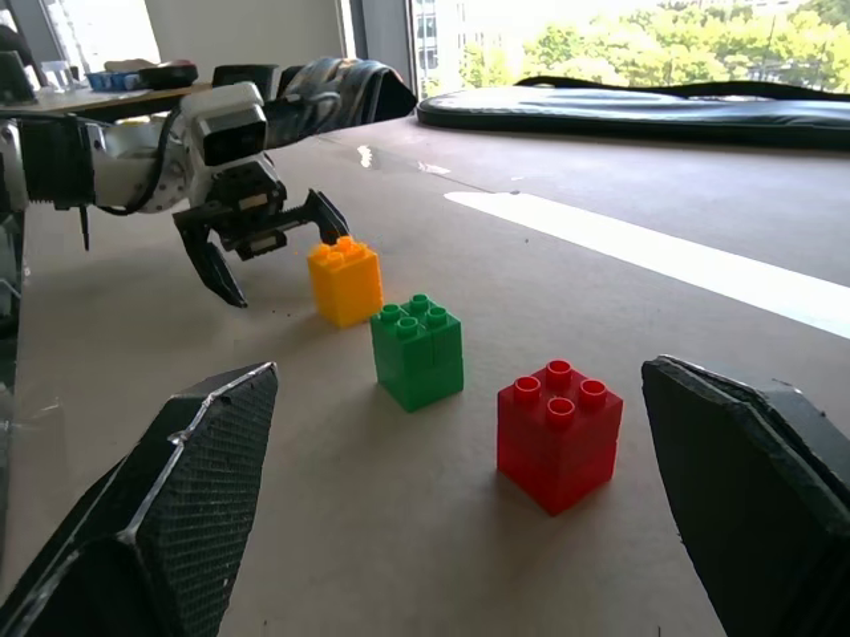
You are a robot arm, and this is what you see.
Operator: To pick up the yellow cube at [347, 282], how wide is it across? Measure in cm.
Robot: 4.1 cm.
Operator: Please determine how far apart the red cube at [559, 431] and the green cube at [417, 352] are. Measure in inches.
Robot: 3.0 in.
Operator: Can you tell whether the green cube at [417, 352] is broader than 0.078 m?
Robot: No.
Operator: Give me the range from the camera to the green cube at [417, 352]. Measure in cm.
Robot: 22.1 cm.
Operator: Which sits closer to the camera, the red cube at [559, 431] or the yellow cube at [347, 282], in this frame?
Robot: The red cube.
